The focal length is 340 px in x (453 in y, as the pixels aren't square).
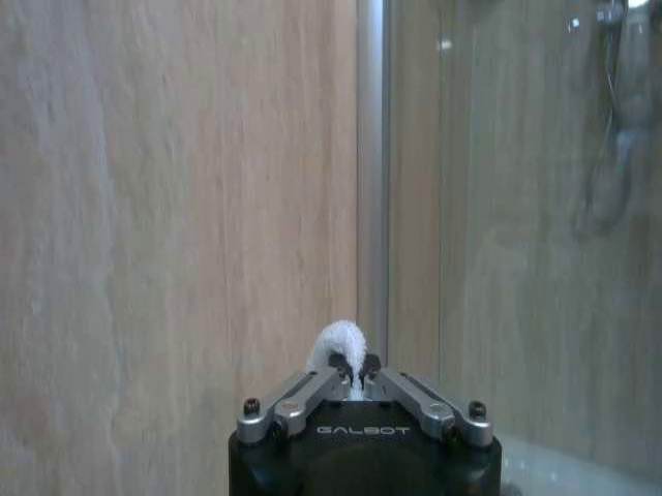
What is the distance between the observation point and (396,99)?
0.437 m

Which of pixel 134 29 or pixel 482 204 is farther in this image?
pixel 482 204

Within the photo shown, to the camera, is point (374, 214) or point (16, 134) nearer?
point (16, 134)

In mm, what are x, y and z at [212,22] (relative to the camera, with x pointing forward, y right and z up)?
(250, -92, 129)

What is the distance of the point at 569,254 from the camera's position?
0.503 metres

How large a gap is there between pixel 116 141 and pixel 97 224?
0.129 ft

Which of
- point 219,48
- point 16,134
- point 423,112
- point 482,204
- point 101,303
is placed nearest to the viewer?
point 16,134

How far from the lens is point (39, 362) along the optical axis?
17.7 centimetres

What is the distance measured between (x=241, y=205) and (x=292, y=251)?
6.9 centimetres

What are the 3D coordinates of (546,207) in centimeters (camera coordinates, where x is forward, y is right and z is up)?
(51.1, 32.2, 5.1)

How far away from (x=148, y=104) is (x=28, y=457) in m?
0.162

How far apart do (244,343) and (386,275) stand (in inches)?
8.55

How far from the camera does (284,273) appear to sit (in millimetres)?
323

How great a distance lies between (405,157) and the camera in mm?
432

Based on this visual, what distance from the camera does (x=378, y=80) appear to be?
1.431 ft

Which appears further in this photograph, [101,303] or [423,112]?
[423,112]

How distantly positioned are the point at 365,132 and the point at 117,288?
0.315 meters

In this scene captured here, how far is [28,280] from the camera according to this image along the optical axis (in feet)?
0.563

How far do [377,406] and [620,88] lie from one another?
3.529 feet

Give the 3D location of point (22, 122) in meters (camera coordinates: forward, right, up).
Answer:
(0.167, -0.157, 0.048)

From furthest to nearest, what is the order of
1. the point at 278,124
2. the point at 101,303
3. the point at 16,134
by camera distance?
the point at 278,124 > the point at 101,303 > the point at 16,134

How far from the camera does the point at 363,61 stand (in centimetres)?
42.3

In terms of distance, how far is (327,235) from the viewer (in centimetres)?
37.5
